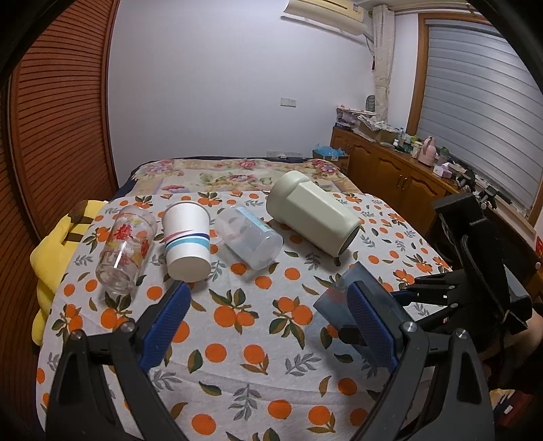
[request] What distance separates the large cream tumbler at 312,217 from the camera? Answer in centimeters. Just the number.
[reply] 28.8
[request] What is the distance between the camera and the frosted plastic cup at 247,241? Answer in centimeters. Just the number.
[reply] 25.1
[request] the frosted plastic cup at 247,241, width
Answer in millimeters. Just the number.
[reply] 54
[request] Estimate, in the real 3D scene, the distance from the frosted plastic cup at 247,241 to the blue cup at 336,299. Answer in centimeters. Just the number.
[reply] 12.3
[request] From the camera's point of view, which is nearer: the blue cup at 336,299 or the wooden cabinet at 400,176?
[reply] blue cup
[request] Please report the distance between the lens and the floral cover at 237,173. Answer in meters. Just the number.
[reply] 1.219
